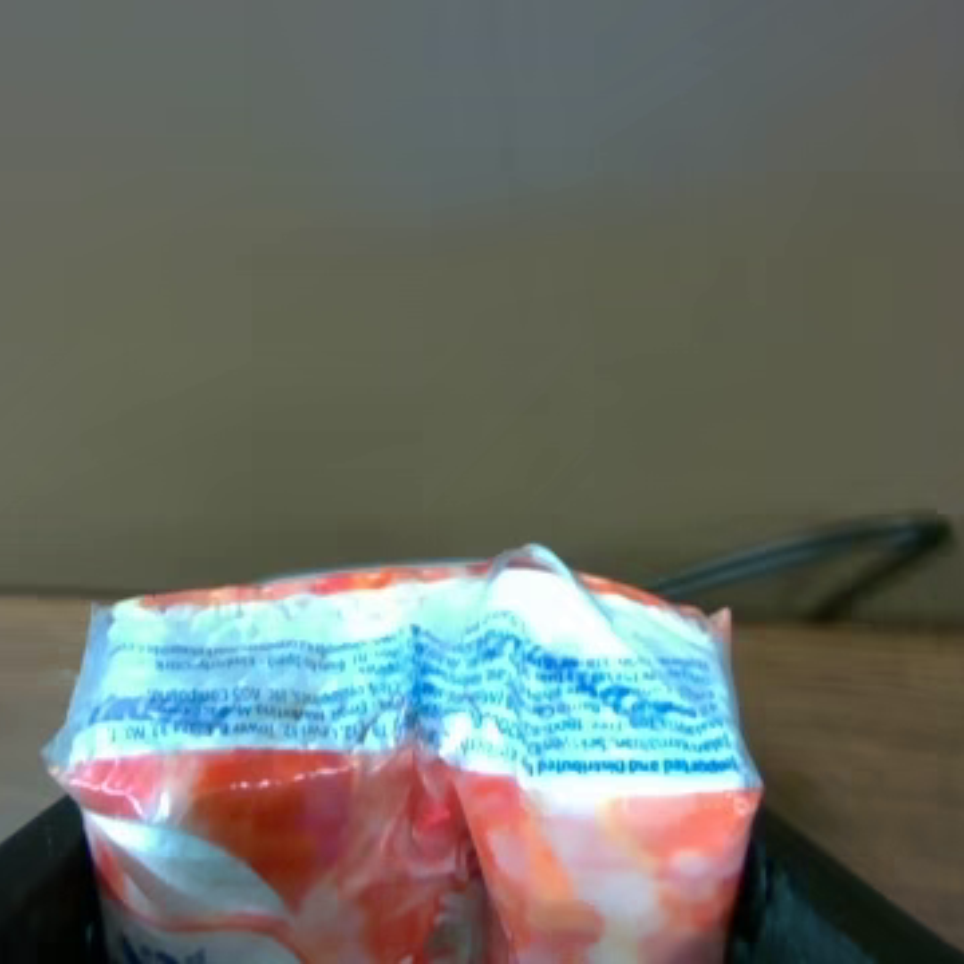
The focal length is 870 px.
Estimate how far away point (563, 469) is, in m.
0.264
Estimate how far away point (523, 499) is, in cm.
27.7
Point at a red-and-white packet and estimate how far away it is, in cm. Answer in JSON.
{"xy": [411, 764], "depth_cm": 6.8}
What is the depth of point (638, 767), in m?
0.066
